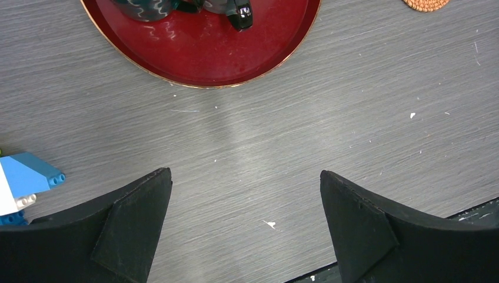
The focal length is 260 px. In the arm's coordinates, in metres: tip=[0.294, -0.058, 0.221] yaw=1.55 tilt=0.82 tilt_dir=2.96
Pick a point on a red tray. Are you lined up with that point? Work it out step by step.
Red tray: at (188, 48)
Where the gripper would land if it went straight down: (221, 146)
Offset right in the picture: about -0.043 m
Offset up in the picture: about 0.127 m
Picture right, in the arm's axes = (cos(yaw), sin(yaw)) = (cos(1.55), sin(1.55)) = (0.021, 1.000)
Picture up, in the arm's axes = (-sin(yaw), cos(yaw)) = (-1.000, 0.021)
Move = offset right * picture right + offset up * picture up = -0.043 * (0.021, 1.000) + 0.127 * (-1.000, 0.021) = (-0.128, -0.040) m
Target = tip + move = (0.294, -0.058) + (-0.128, -0.040) = (0.166, -0.098) m
Length of the move = sqrt((-0.128)^2 + (-0.040)^2) = 0.134 m
Lined up (within 0.02 m)? 0.134 >= 0.02, so no
